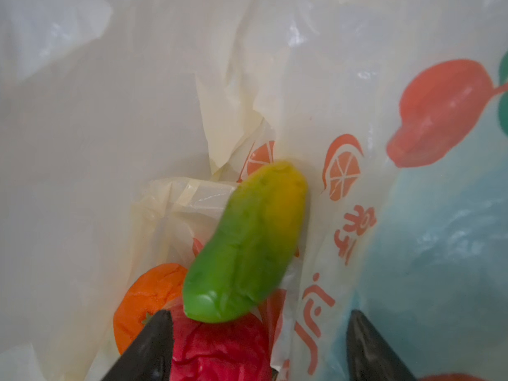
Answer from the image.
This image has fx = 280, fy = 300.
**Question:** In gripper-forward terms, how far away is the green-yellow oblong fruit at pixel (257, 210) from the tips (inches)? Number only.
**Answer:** 2.7

